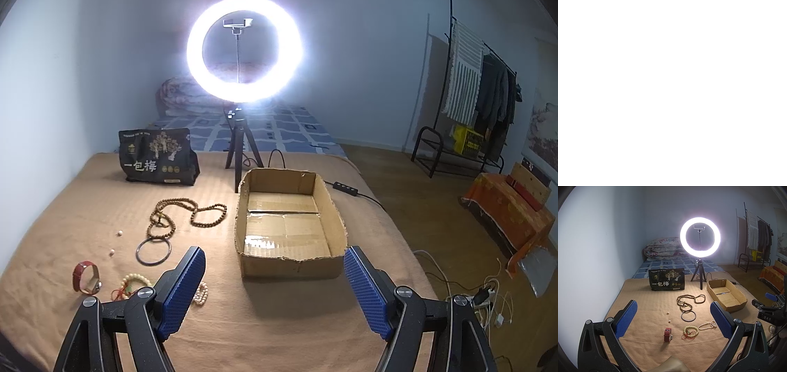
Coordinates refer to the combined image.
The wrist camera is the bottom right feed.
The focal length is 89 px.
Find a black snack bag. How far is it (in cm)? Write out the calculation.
Pixel: (667, 281)
Edges: (649, 280), (684, 278)
Apparent span = √((684 - 649)² + (280 - 278)²) = 35 px
True span ≈ 23.6 cm
Depth = focal length × true span / apparent span = 89 × 23.6 / 35 = 60.0 cm
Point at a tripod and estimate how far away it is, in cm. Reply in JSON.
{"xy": [700, 237], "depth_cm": 49.1}
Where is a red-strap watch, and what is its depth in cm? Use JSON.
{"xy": [668, 335], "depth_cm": 26.1}
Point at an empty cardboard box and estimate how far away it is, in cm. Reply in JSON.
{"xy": [725, 294], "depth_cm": 48.8}
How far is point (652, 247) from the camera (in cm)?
120.5
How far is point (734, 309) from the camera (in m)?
0.341
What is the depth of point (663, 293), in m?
0.566
